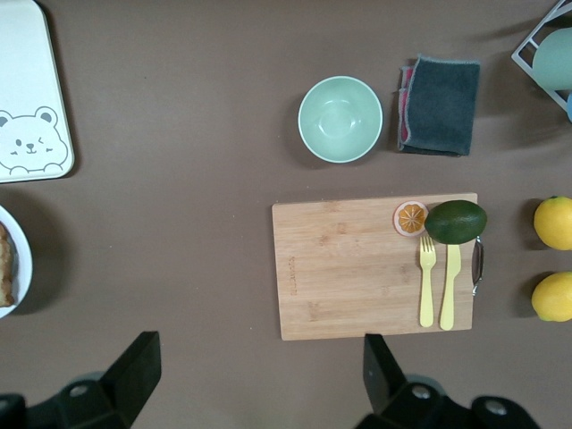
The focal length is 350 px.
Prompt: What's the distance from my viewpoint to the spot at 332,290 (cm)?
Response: 58.1 cm

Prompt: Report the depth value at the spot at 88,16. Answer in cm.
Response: 52.0 cm

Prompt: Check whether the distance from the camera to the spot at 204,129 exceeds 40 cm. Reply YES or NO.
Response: YES

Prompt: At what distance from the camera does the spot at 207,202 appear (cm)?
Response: 56.8 cm

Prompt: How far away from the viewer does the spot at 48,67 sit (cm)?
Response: 52.9 cm

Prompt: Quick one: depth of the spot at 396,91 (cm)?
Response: 53.5 cm

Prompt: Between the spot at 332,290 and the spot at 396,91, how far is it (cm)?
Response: 33.4 cm

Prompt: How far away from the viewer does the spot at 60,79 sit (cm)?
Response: 53.6 cm

